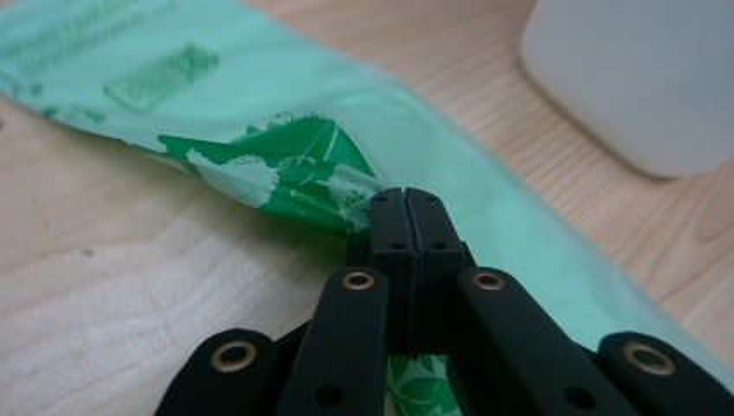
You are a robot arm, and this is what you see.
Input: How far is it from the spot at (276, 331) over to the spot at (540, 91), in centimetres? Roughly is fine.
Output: About 16 centimetres.
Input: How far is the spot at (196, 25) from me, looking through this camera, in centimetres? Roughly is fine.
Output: About 17 centimetres.
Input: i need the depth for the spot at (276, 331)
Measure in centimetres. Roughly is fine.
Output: About 11 centimetres.
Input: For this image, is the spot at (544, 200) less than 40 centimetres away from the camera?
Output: Yes.
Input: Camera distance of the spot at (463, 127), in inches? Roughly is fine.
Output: About 6 inches.
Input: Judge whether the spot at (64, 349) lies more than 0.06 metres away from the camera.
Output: Yes.
